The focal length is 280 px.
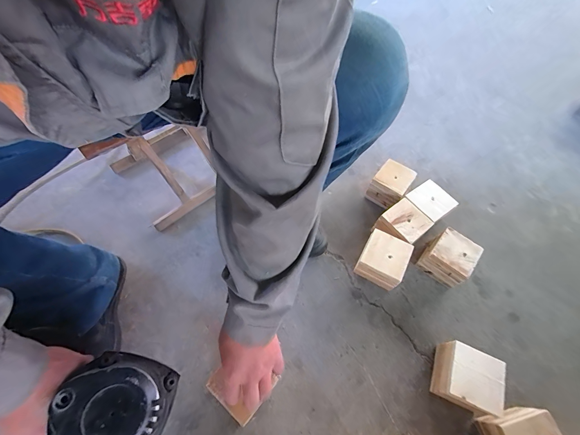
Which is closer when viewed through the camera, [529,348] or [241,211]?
[241,211]

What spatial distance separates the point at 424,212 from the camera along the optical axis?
2.246 feet

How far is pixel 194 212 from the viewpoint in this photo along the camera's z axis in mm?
720

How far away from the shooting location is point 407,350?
1.947 feet

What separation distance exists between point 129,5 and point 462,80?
1302 millimetres

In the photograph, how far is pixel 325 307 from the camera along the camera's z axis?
62.9cm

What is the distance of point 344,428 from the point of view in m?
0.517

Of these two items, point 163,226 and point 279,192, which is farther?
point 163,226

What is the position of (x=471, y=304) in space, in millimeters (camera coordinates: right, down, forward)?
(427, 205, 658)

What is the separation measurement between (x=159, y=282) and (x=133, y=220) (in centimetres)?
19.8

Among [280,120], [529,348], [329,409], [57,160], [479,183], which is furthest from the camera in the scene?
[479,183]

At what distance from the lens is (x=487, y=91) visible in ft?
3.652

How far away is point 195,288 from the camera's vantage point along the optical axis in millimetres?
637

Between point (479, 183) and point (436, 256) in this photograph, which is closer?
point (436, 256)

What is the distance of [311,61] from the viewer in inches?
7.33

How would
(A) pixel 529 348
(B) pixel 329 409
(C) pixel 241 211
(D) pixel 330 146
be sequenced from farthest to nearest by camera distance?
(A) pixel 529 348, (B) pixel 329 409, (C) pixel 241 211, (D) pixel 330 146

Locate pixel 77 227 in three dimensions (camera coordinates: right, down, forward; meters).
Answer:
(-0.531, 0.025, 0.699)

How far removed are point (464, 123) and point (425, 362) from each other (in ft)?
2.712

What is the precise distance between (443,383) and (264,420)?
1.106 ft

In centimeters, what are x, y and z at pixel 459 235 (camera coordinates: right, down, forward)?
(40.1, 4.3, 66.4)

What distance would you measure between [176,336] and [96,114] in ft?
1.623

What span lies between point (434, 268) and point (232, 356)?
0.491 metres

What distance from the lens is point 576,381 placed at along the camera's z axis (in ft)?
1.910
